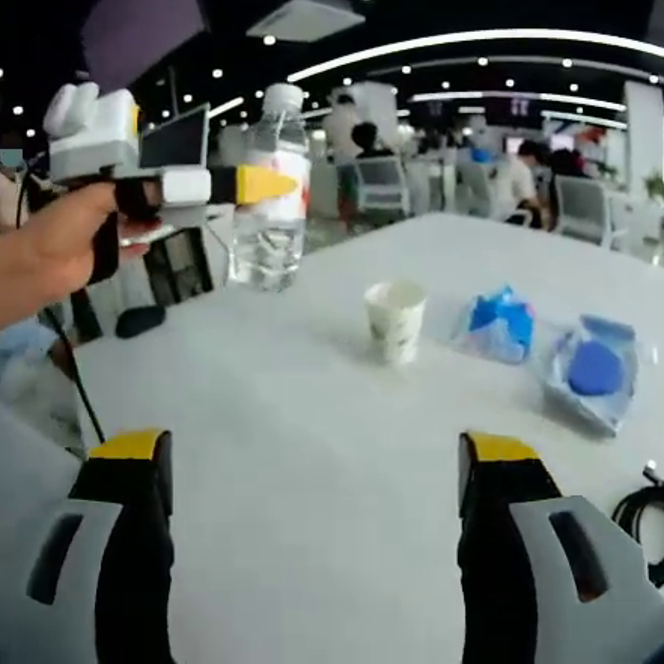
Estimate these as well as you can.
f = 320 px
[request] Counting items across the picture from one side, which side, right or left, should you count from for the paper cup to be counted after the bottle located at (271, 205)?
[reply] left
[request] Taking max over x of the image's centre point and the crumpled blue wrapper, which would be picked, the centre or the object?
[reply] the object
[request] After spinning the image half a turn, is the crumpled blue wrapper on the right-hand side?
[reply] no
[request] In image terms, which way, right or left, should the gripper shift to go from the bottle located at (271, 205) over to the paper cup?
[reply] right
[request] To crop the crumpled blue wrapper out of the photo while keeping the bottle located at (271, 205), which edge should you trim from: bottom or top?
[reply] bottom
